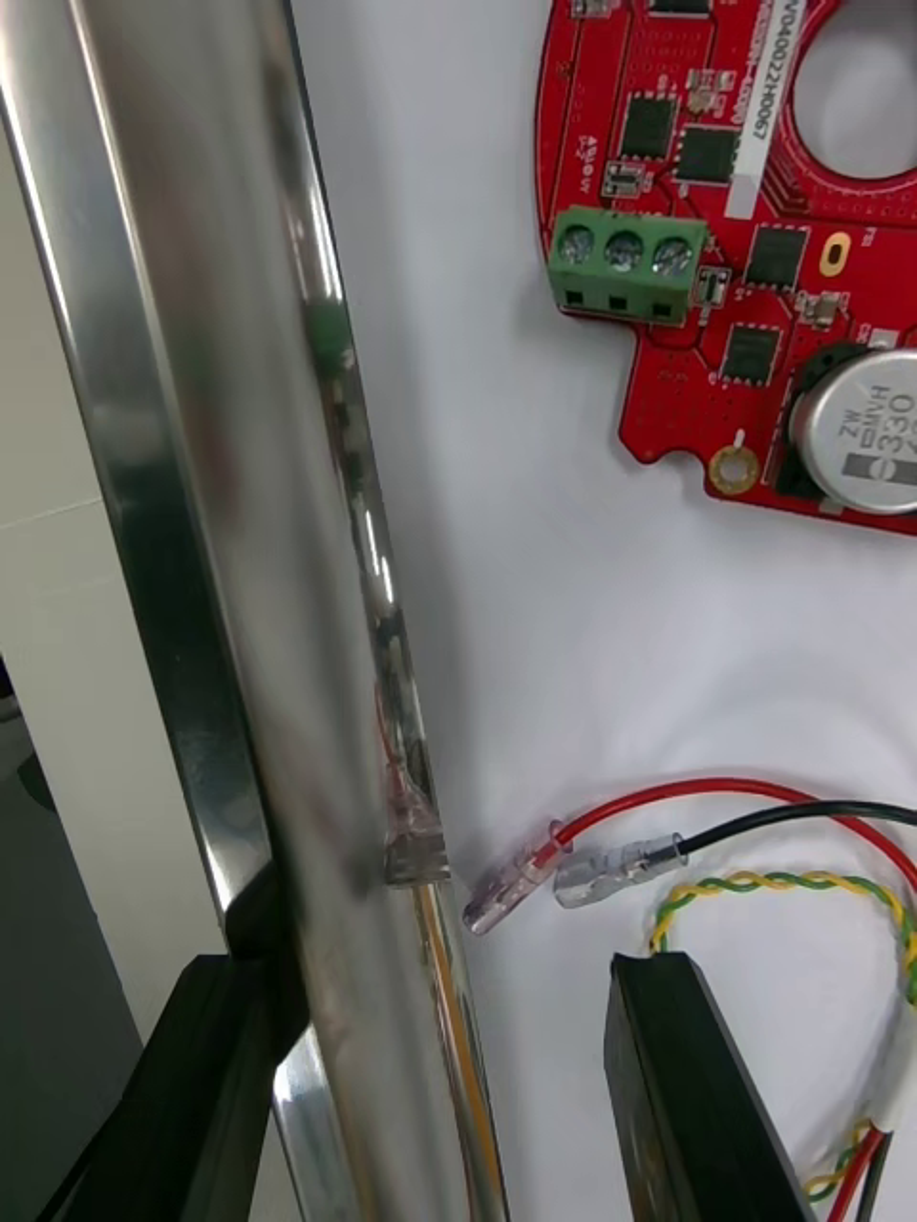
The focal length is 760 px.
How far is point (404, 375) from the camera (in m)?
0.104
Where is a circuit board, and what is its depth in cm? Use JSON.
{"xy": [677, 176], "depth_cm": 8.7}
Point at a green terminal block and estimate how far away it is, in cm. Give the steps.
Position in the image: (591, 260)
Endpoints: (551, 254), (695, 274)
Size in the image = sqrt((695 - 551)**2 + (274 - 254)**2) = 145 px
Actual size ~ 1.5 cm
Depth = focal length * actual size / size in the image = 760 * 1.5 / 145 = 7.9 cm
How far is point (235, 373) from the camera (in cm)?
8.6
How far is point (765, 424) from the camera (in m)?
0.093
